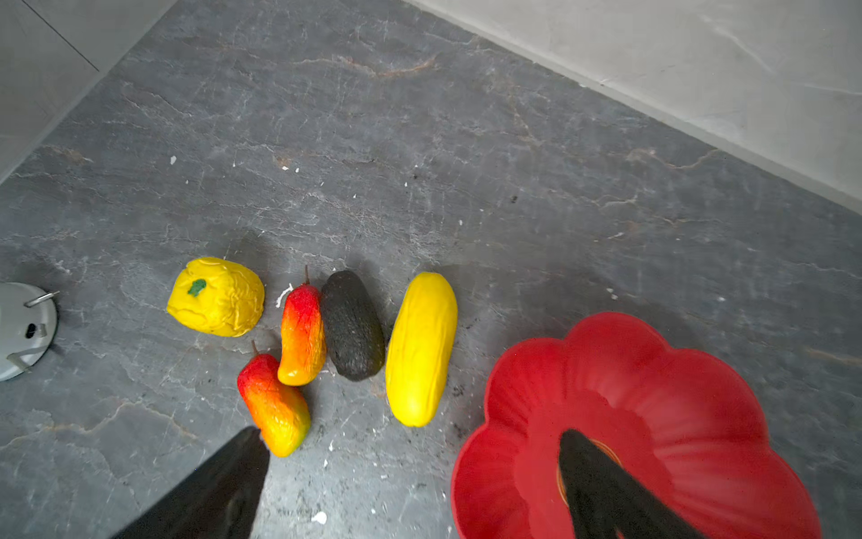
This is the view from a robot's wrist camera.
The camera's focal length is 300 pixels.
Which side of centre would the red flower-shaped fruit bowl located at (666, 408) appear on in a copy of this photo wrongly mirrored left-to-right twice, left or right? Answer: right
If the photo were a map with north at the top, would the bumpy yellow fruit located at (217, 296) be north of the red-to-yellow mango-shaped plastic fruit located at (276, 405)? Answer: yes
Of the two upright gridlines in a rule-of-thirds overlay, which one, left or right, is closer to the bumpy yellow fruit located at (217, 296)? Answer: left
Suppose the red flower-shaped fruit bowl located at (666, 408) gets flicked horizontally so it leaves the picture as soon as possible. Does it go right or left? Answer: right
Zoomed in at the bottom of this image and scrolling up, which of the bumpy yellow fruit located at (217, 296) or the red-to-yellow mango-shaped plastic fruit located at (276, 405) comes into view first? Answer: the red-to-yellow mango-shaped plastic fruit
